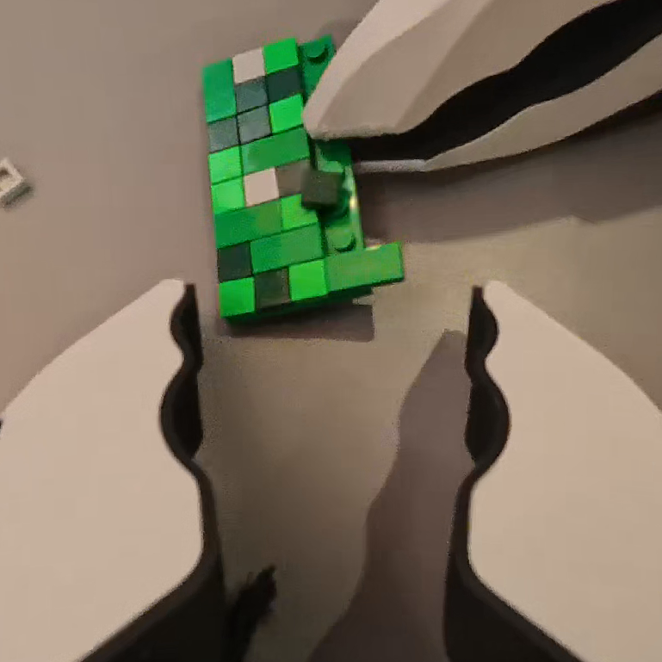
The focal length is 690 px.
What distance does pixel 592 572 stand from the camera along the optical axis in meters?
0.072

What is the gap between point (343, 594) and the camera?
13.6cm

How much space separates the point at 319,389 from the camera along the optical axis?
149mm

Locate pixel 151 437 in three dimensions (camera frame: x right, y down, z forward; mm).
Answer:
(-23, 14, 88)

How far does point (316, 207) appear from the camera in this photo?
0.147 metres

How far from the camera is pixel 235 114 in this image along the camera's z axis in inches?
6.30

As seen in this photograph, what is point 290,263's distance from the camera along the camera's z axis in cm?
14.6

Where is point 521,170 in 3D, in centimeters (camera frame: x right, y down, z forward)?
(4.6, -3.9, 16.8)

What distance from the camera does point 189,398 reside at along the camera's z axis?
0.101 m

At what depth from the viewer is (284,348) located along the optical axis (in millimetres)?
152

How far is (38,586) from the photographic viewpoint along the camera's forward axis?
2.75 inches
